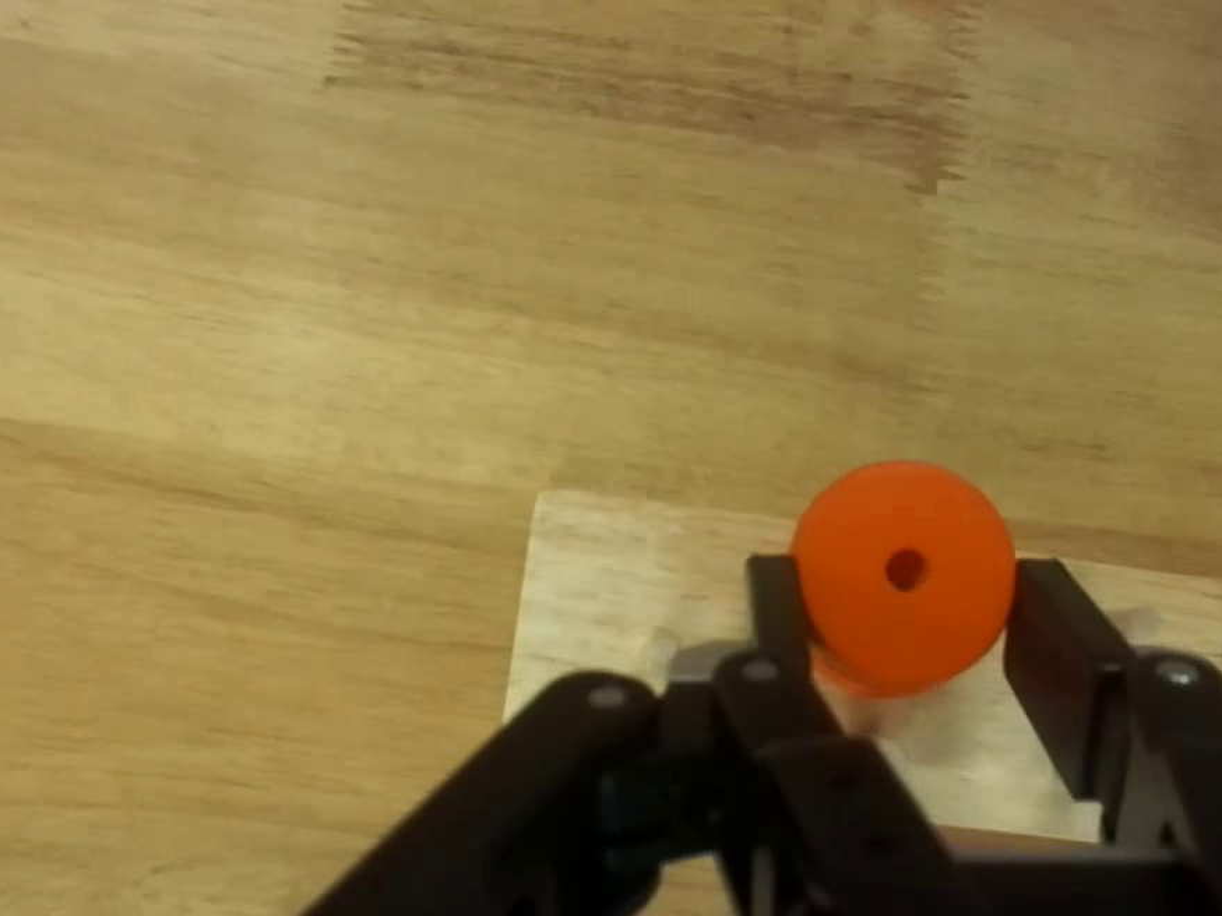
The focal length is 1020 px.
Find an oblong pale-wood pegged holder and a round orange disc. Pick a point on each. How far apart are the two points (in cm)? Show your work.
Oblong pale-wood pegged holder: pixel (604, 587), depth ≈ 20.3 cm
Round orange disc: pixel (905, 629), depth ≈ 16.0 cm
Difference across the image ≈ 5.2 cm
Depth difference = 20.3 − 16.0 = 4.3 cm
Straight-line distance = √(difference across the image² + depth difference²) = √(5.2² + 4.3²) = 6.7 cm
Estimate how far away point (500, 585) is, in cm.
20.1
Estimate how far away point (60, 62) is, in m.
0.206
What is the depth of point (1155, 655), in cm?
12.9
